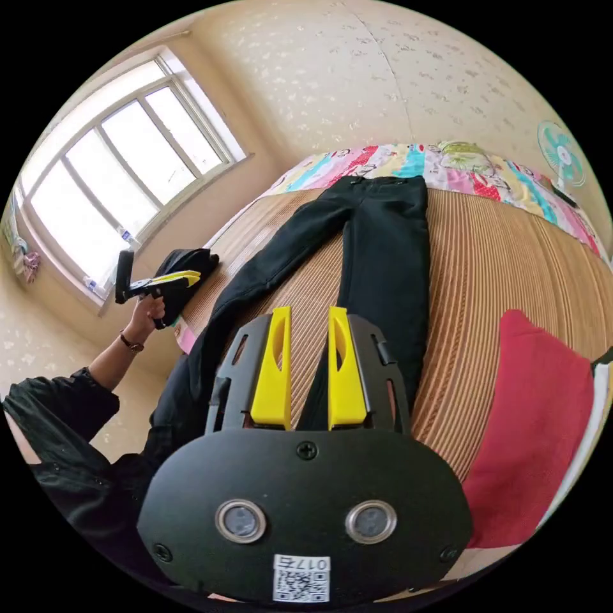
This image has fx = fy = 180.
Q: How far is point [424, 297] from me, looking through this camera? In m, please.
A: 0.25m
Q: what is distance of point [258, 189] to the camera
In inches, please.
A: 54in
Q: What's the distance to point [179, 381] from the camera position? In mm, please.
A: 429mm
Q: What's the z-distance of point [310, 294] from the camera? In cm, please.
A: 39cm
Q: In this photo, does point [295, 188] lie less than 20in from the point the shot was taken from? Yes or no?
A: No
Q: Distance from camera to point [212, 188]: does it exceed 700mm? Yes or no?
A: Yes
